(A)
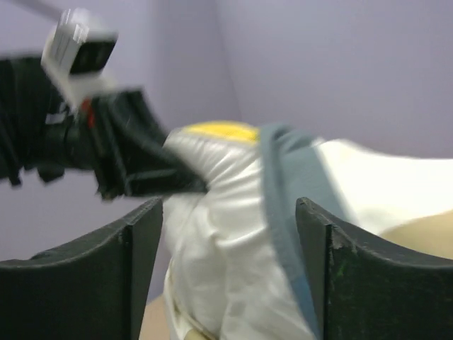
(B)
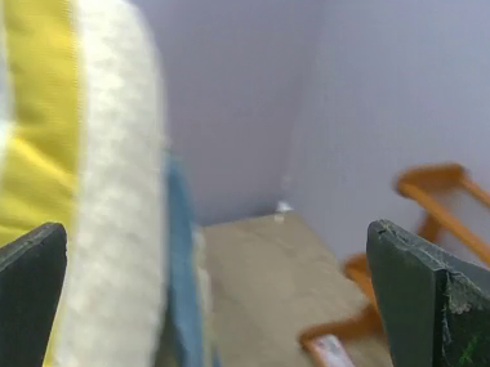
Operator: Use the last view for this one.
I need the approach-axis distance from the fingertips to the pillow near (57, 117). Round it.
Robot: 0.08 m.
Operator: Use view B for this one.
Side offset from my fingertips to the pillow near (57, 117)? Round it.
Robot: 0.07 m left.
